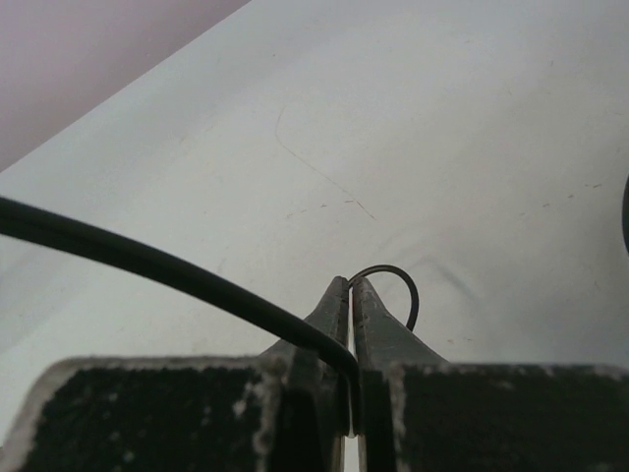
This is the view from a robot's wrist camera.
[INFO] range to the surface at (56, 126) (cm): 59.4
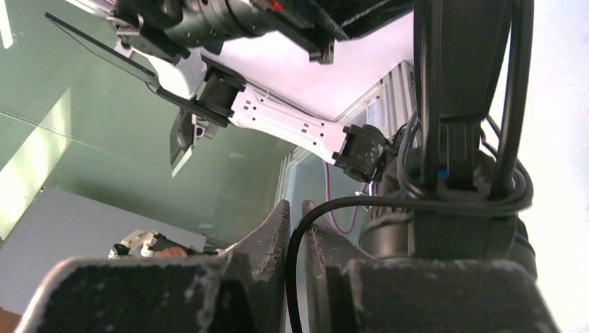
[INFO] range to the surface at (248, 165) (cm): 167.8
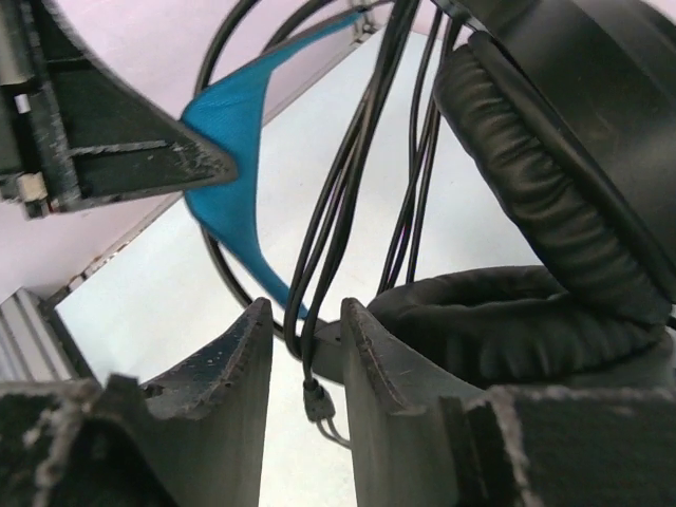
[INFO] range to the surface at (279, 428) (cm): 46.2
